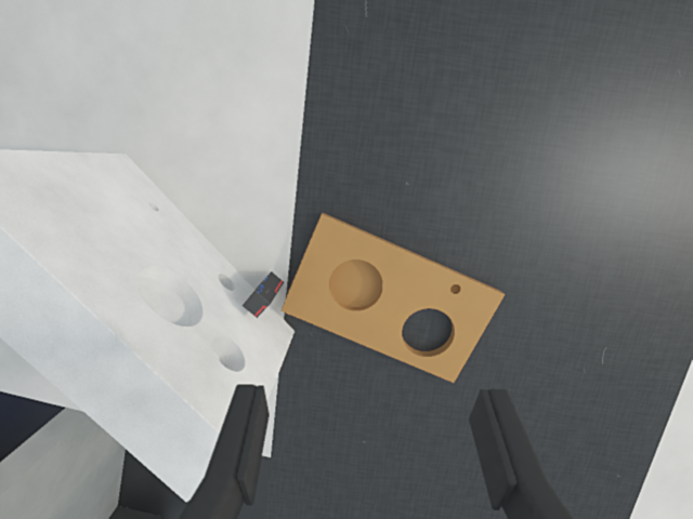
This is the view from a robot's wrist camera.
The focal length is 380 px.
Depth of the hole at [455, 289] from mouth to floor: 0.5 cm
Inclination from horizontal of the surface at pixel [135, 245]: 90 deg
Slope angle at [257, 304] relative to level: 0 deg
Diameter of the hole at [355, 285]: 4.7 cm
